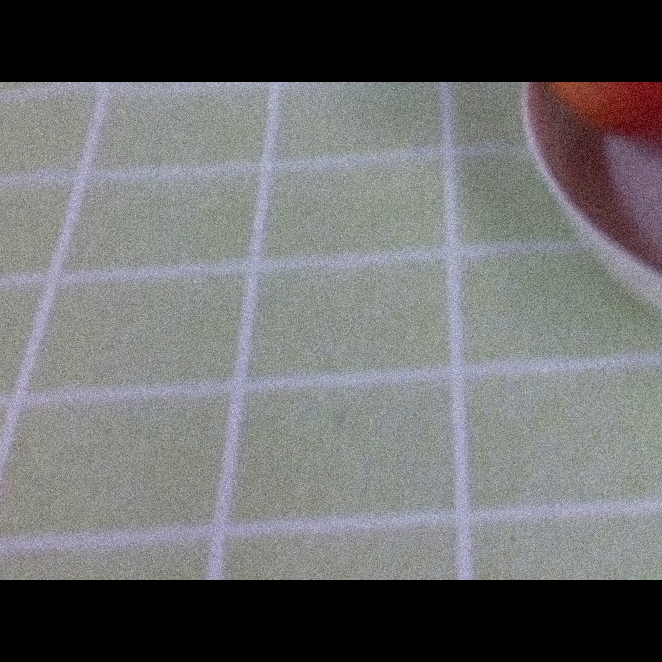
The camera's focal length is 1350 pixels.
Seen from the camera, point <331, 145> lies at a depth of 36.2 centimeters.
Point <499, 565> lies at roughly 25.8 centimeters from the camera.
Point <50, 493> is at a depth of 28.7 centimeters.
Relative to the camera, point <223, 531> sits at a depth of 27.3 centimeters.
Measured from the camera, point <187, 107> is 38.3 centimeters away.
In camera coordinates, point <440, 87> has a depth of 37.5 centimeters.
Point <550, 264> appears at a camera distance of 31.7 centimeters.
